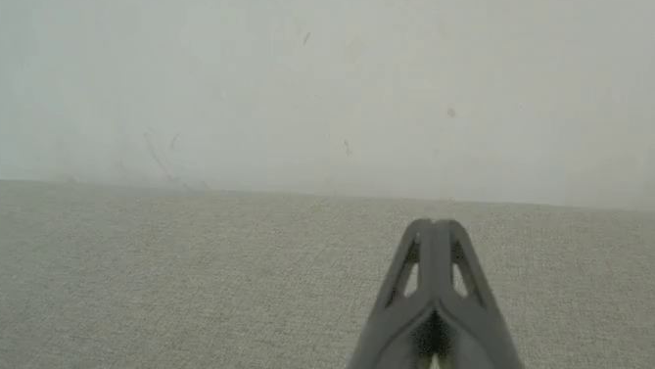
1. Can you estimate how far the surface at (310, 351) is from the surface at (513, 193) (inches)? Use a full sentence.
The distance of the surface at (513, 193) from the surface at (310, 351) is about 13.8 in.
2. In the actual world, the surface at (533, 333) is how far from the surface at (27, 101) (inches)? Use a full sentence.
In the real scene, the surface at (533, 333) and the surface at (27, 101) are separated by 28.3 in, point to point.
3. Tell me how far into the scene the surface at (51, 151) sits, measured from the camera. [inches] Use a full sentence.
The surface at (51, 151) is at a depth of 30.1 in.
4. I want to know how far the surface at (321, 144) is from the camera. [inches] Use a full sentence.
The range from the camera to the surface at (321, 144) is 23.5 in.
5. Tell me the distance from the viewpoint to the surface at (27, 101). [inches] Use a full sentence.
From the viewpoint of this photo, the surface at (27, 101) is 28.8 in away.
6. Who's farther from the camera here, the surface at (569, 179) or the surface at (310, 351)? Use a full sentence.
Measured from the camera, the farther of the surface at (569, 179) and the surface at (310, 351) is the surface at (569, 179).
